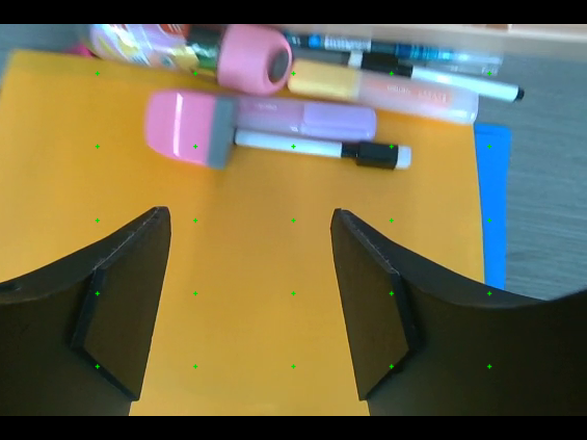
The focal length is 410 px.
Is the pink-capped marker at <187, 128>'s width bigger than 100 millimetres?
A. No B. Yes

A. No

